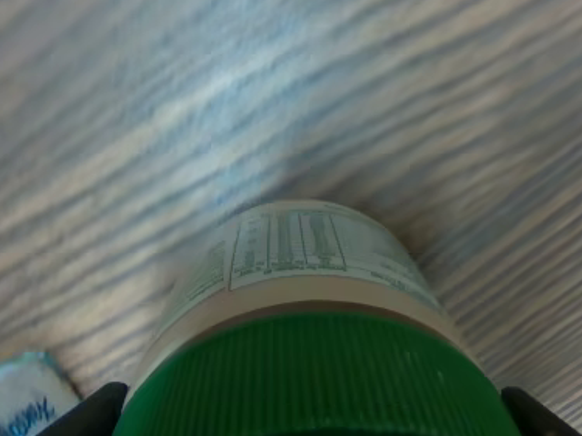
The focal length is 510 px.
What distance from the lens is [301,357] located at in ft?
0.209

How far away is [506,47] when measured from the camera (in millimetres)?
140

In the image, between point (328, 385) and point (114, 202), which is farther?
point (114, 202)

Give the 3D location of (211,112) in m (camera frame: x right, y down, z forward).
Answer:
(-0.022, -0.029, 0.143)

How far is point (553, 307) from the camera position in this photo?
14.7 centimetres

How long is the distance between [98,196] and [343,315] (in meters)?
0.099

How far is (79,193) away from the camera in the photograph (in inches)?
5.73

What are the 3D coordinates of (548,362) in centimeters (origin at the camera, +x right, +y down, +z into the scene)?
(7.9, 4.4, 14.9)

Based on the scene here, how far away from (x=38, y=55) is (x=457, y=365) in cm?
13.4

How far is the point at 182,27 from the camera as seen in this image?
5.52 inches

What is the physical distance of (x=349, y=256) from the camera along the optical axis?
0.092m

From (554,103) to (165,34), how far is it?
0.363 ft

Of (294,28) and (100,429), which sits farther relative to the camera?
(294,28)

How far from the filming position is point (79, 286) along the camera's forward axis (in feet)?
0.486

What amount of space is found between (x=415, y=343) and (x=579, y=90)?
110mm

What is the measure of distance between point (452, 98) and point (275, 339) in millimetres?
101

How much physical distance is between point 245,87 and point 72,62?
0.157 ft

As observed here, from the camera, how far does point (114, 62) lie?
14.2cm

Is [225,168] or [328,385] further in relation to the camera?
[225,168]

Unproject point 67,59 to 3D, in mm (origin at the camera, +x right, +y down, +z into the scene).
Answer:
(-61, -43, 142)

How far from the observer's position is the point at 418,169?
14.3 centimetres
